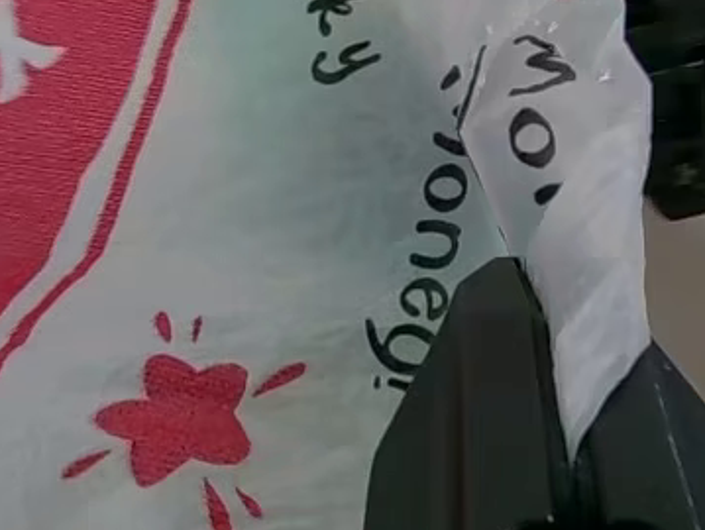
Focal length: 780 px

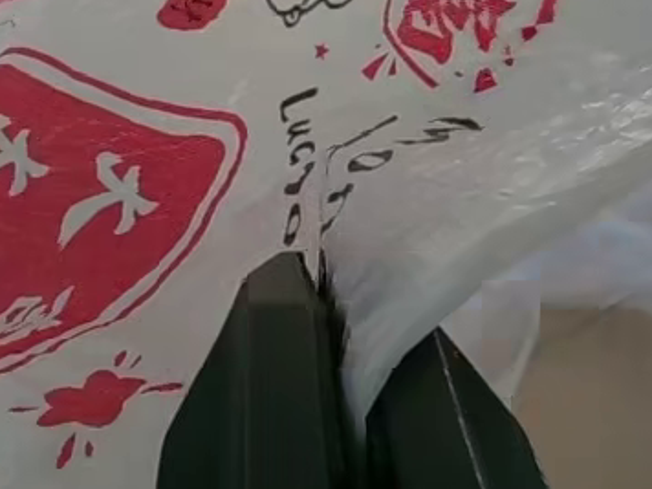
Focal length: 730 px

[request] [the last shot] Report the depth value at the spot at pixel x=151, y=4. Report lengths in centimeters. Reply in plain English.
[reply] I'd say 16 centimetres.
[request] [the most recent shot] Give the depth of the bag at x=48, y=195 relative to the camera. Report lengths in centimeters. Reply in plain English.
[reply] About 15 centimetres from the camera.
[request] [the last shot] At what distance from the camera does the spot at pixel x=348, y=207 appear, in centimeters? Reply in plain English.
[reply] 9 centimetres.
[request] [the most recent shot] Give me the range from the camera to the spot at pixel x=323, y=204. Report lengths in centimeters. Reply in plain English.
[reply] The camera is 10 centimetres from the spot at pixel x=323, y=204.
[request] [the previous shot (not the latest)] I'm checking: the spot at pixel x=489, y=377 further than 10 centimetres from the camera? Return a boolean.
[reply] false
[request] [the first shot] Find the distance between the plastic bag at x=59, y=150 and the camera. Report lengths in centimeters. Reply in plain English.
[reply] Estimated at 12 centimetres.
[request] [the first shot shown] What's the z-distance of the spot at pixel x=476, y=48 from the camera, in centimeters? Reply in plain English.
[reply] Somewhere near 10 centimetres.
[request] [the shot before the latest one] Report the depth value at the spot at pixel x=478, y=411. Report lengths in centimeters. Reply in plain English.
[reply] It's about 6 centimetres away.
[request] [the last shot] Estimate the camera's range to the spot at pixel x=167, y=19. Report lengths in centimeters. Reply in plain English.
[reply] Roughly 16 centimetres.
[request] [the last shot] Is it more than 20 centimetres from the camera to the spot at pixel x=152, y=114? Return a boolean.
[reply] false
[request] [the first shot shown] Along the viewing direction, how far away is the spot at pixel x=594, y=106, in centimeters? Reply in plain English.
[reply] It's 8 centimetres away.
